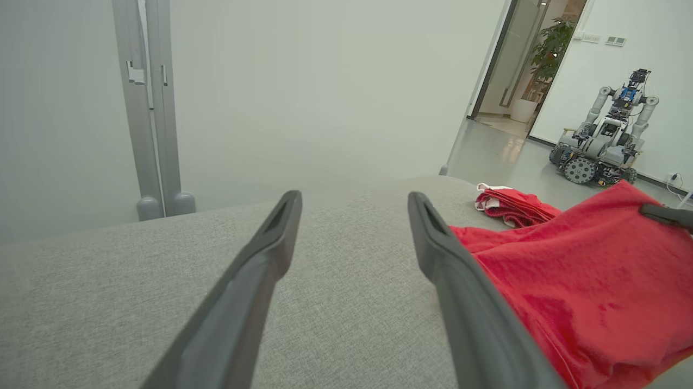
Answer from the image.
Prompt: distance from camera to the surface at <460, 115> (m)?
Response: 1.006 m

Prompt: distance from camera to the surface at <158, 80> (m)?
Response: 0.466 m

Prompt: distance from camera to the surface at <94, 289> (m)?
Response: 0.207 m

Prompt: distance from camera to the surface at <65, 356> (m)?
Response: 0.160 m

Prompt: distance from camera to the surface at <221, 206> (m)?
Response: 0.649 m

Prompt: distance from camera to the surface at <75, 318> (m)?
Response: 0.183 m

